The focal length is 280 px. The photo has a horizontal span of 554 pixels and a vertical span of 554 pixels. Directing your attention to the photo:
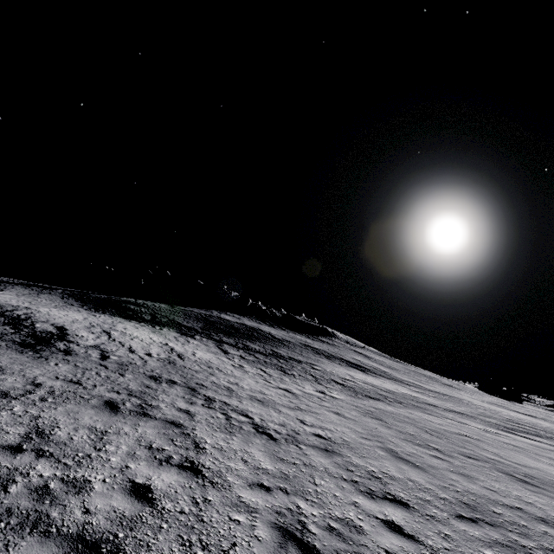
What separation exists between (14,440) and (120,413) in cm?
234

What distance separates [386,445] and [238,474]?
617 centimetres

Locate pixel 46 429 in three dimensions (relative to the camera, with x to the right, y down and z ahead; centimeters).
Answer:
(-441, 292, 530)

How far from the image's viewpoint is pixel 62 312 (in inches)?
949

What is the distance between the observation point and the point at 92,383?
28.8 feet

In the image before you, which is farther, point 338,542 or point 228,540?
point 338,542

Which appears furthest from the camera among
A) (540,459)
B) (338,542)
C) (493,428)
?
(493,428)

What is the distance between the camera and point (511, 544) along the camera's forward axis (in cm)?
488

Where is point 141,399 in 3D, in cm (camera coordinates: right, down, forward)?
(-407, 368, 831)

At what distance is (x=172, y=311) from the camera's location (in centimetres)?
4284

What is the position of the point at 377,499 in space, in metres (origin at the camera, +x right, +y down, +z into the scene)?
(1.98, 4.36, 5.44)

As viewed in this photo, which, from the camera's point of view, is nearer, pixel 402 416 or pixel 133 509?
pixel 133 509

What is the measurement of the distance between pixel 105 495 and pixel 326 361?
35128 mm

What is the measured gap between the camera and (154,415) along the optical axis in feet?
23.9

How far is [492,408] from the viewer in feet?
118

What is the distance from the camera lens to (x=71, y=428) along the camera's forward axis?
555 cm

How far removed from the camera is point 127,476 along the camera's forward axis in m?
4.40

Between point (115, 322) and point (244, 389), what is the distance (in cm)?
1877

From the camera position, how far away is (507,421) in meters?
26.2

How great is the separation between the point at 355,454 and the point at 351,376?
73.0 feet

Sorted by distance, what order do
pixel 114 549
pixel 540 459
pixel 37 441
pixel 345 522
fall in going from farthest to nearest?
pixel 540 459 → pixel 37 441 → pixel 345 522 → pixel 114 549

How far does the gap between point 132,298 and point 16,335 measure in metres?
38.0

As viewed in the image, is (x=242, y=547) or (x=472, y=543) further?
(x=472, y=543)
